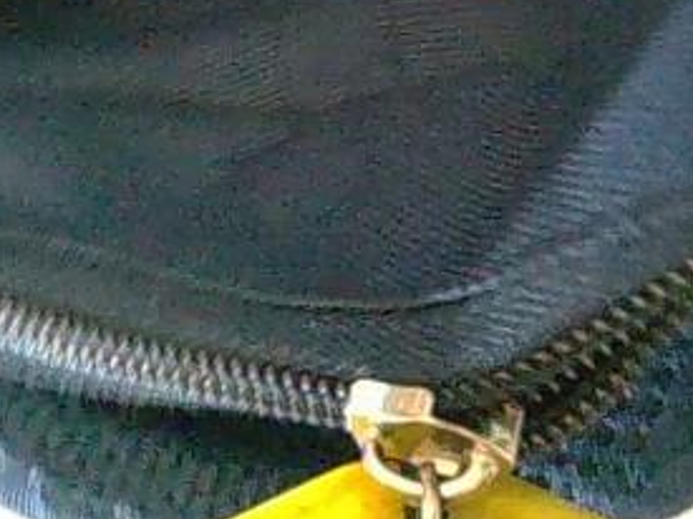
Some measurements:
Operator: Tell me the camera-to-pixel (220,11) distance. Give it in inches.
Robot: 6.3 inches
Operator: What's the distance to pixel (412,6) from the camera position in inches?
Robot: 6.0 inches
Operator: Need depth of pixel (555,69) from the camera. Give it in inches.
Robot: 5.7 inches
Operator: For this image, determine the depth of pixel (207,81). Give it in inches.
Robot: 6.2 inches
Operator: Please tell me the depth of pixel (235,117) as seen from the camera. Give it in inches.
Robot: 6.0 inches
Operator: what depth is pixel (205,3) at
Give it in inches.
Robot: 6.4 inches
